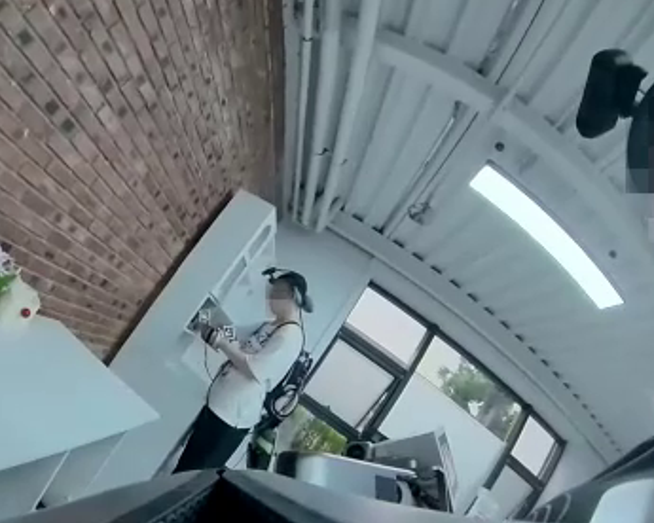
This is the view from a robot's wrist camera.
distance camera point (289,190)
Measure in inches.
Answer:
Depth: 104.3 in.
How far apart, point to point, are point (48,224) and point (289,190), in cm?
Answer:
Around 214.2 cm, point to point.
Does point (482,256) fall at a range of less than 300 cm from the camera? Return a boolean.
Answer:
True
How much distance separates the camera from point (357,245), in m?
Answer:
About 3.062 m.
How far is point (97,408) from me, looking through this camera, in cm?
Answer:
Maybe 47.5 cm.
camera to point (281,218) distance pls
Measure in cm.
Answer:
Depth: 299.0 cm.
